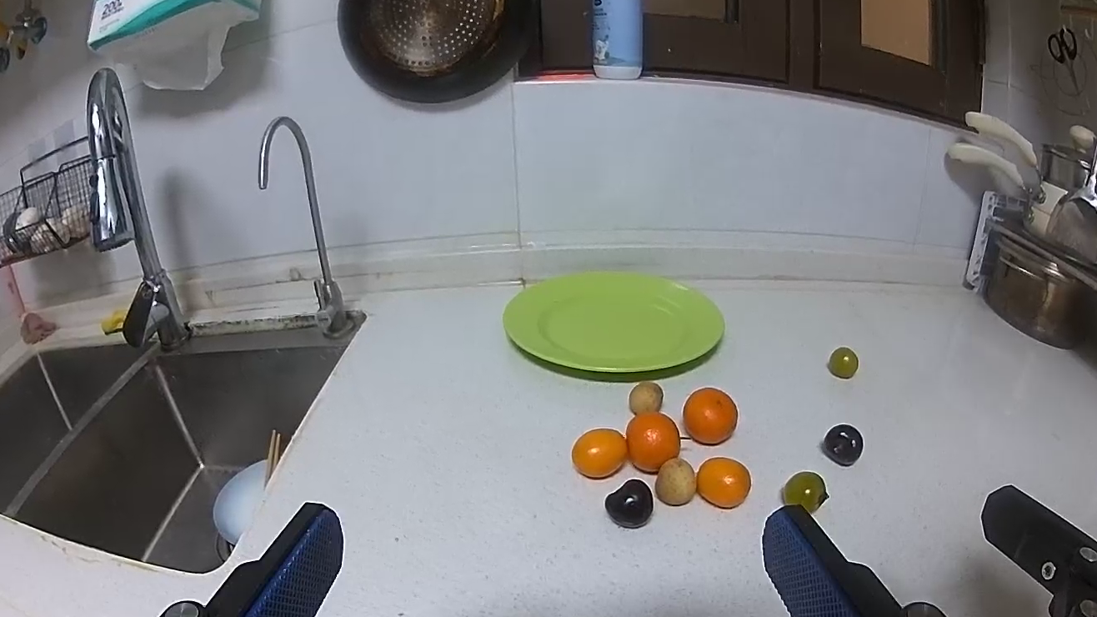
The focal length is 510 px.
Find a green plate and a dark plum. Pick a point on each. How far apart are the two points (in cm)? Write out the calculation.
Green plate: pixel (613, 323), depth ≈ 52.1 cm
Dark plum: pixel (628, 504), depth ≈ 28.9 cm
Difference across the image ≈ 12.4 cm
Depth difference = 52.1 − 28.9 = 23.2 cm
Distance = √(difference across the image² + depth difference²) = √(12.4² + 23.2²) = 26.3 cm
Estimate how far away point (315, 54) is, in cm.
48.4
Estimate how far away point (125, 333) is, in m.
0.48
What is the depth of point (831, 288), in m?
0.61
